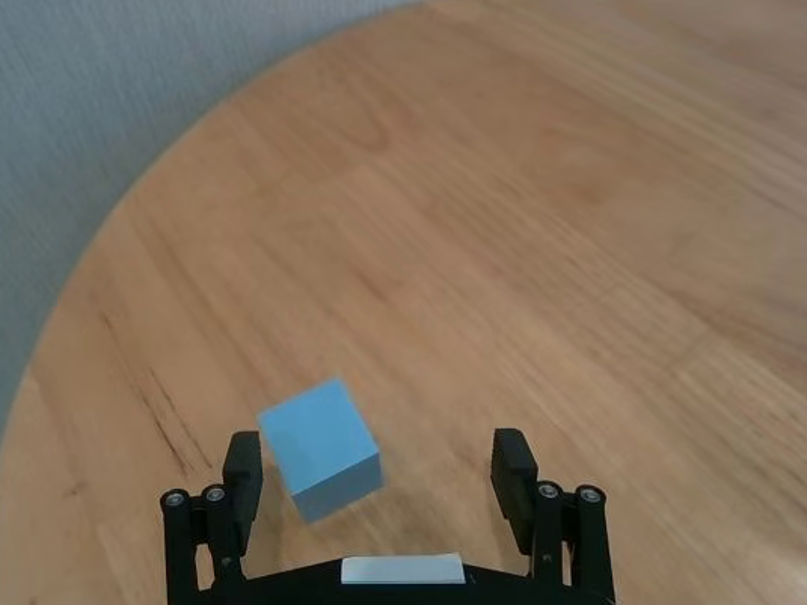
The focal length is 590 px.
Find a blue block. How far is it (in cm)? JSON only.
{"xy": [319, 436], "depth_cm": 18.5}
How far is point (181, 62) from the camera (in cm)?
37.2
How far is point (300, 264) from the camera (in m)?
0.268
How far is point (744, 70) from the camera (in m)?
0.316
